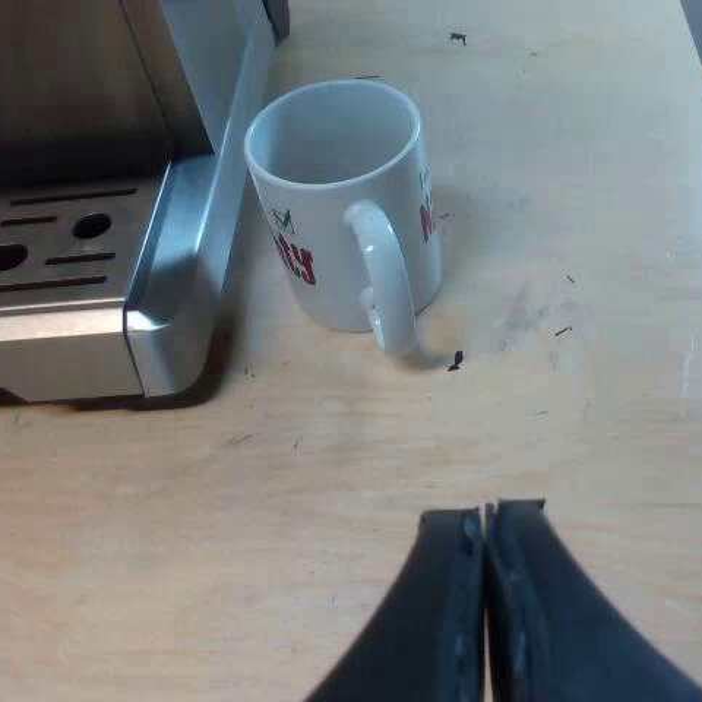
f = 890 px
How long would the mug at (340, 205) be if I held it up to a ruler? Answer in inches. approximately 4.8 in
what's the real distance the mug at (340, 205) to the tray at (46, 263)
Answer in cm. approximately 15.0 cm
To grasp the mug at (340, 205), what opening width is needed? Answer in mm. approximately 77 mm
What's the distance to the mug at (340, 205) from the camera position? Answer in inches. approximately 15.4 in
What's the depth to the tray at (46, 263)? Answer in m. approximately 0.427 m
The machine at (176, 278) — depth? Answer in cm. approximately 41.8 cm
